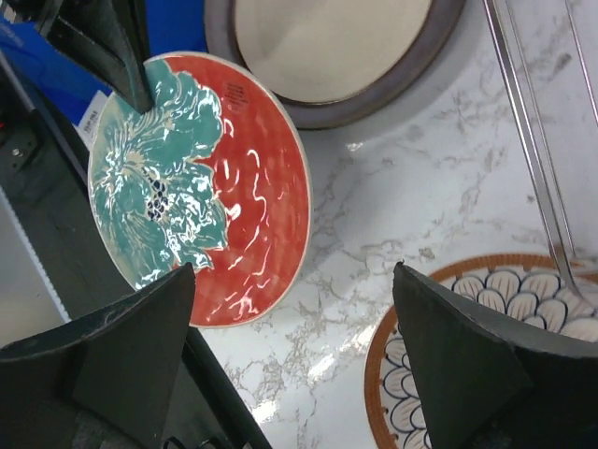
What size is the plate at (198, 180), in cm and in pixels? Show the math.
Real size ≈ 20.1 cm
Opposite edges: (199, 53), (199, 325)
Size in the image = 325 − 53 = 272 px
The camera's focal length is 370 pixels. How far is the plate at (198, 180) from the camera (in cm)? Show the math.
Depth = focal length × real size / size in the image = 370 × 20.1 / 272 = 27.3 cm
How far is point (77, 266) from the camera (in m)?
0.441
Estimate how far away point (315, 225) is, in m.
0.325
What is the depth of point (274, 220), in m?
0.250
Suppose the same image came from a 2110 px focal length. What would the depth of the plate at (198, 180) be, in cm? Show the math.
Depth = focal length × real size / size in the image = 2110 × 20.1 / 272 = 155.9 cm
